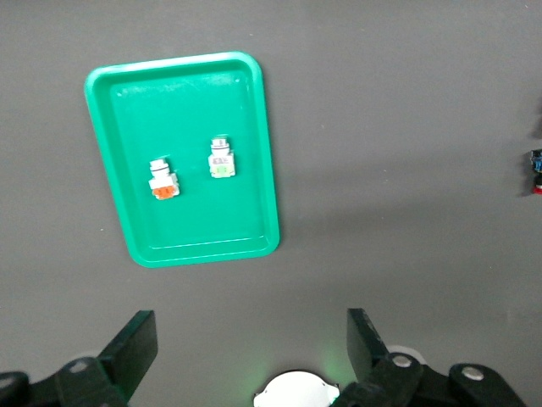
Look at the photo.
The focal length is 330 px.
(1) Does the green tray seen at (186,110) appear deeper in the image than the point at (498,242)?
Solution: no
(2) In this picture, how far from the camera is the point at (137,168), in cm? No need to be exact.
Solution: 55 centimetres or so.
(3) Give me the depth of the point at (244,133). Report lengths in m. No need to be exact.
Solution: The point at (244,133) sits about 0.54 metres away.
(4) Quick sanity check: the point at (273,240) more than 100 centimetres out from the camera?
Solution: no
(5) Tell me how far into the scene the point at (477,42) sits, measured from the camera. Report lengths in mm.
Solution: 499 millimetres.
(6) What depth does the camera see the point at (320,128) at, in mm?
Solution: Approximately 536 millimetres.
